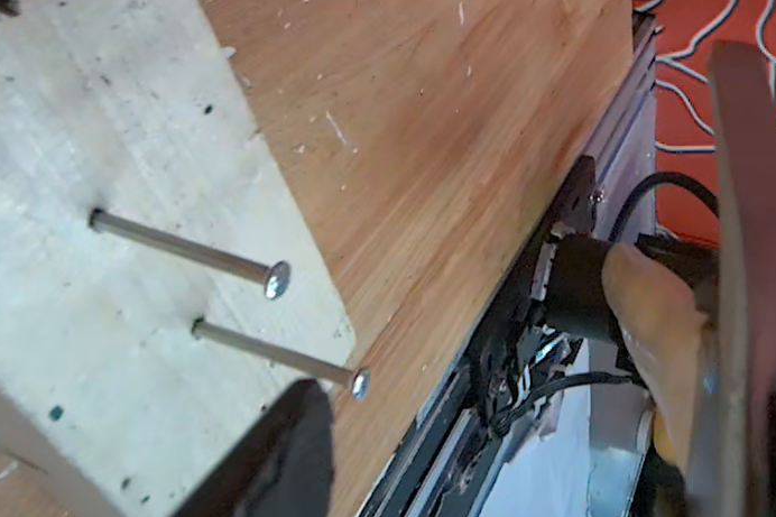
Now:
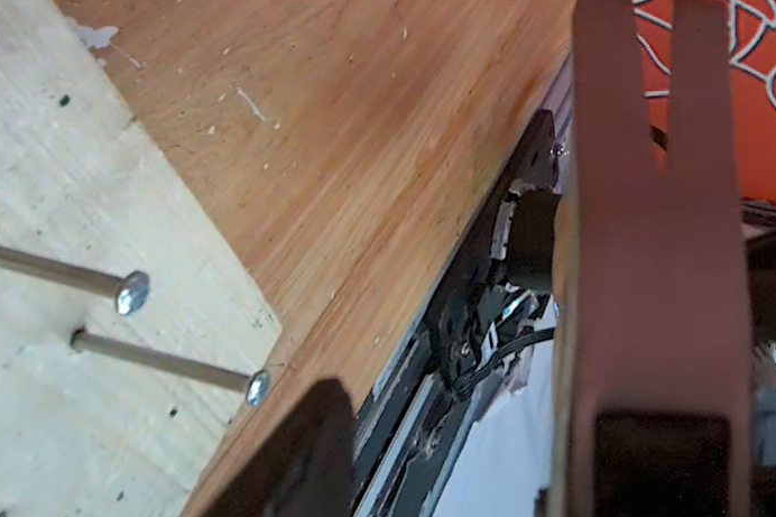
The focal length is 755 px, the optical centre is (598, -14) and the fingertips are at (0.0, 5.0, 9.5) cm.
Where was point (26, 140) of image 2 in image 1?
[176, 142]
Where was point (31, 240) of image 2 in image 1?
[175, 231]
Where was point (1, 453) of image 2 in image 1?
[131, 424]
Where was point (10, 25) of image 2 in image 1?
[175, 39]
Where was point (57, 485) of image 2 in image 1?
[169, 461]
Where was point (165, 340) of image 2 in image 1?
[265, 336]
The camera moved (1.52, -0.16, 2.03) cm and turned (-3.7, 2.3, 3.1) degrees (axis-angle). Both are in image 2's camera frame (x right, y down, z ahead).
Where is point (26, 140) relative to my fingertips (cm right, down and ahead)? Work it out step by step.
Same point in image 1: (176, 142)
Lens distortion: small
Corrected for the turn = (176, 142) rotated by (3.7, -2.3, -3.1) degrees = (149, 118)
Parallax in x = 149 - 26 = 123 px
Pixels from centre = 149 - 598 = -449 px
Depth = (focal length · move right - pixels from centre · move ahead) / parallax = (755 · 1.52 - (-449) · 2.03) / 123 = (1147.6 - (-911.47)) / 123 = 2059.07 / 123 = 16.7 cm
Right of the camera ≈ -12.7 cm
Down from the camera ≈ 3.2 cm
Offset = (right, down, depth) - fingertips = (-12.7, 3.2, 16.7) - (0.0, 5.0, 9.5) = (-12.7, -1.8, 7.2) cm
Is that point where the fingertips would close? no
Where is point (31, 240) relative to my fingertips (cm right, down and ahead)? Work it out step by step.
Same point in image 1: (175, 231)
Lens distortion: small
Corrected for the turn = (175, 231) rotated by (3.7, -2.3, -3.1) degrees = (156, 206)
Parallax in x = 156 - 31 = 125 px
Pixels from centre = 156 - 598 = -442 px
Depth = (focal length · move right - pixels from centre · move ahead) / parallax = (755 · 1.52 - (-442) · 2.03) / 125 = (1147.6 - (-897.26)) / 125 = 2044.86 / 125 = 16.4 cm
Right of the camera ≈ -12.4 cm
Down from the camera ≈ 5.2 cm
Offset = (right, down, depth) - fingertips = (-12.4, 5.2, 16.4) - (0.0, 5.0, 9.5) = (-12.4, 0.2, 6.9) cm
Is that point where the fingertips would close? no
